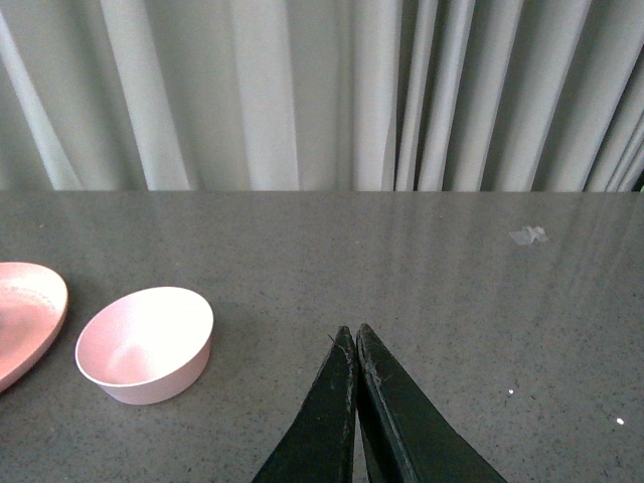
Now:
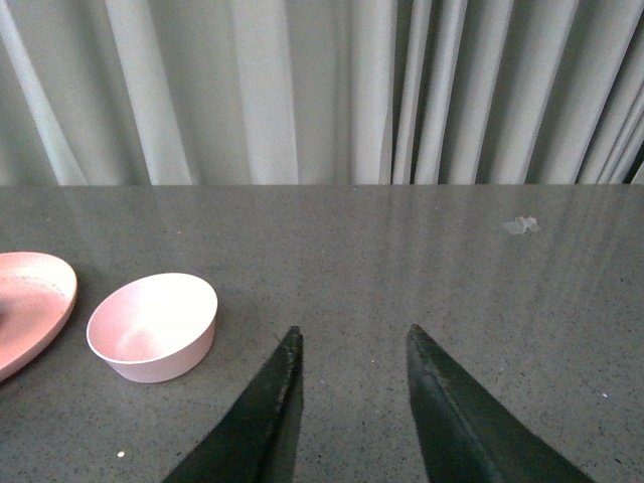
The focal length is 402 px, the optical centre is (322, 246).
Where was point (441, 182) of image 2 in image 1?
[445, 189]
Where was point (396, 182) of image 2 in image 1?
[400, 189]
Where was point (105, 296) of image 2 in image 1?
[96, 311]
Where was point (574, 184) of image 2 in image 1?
[582, 192]
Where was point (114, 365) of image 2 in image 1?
[104, 387]
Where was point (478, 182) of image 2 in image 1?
[483, 189]
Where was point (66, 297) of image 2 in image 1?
[57, 310]
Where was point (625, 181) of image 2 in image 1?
[634, 189]
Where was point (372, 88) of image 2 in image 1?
[376, 92]
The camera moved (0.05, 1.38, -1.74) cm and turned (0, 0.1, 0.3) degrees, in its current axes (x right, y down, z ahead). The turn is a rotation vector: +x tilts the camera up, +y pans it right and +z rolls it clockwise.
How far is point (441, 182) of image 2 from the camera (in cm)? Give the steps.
Same point in image 1: (445, 189)
Lens distortion: small
With the camera's turn undone = (445, 189) rotated by (0, -0.1, -0.3) degrees = (444, 188)
Parallax in y = 188 - 182 = 6 px, too small to triangulate
Depth: about 72.7 cm
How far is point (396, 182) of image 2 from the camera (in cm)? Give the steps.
Same point in image 1: (400, 189)
Lens distortion: small
With the camera's turn undone = (400, 189) rotated by (0, -0.1, -0.3) degrees = (399, 189)
Parallax in y = 189 - 182 = 7 px, too small to triangulate
Depth: about 71.4 cm
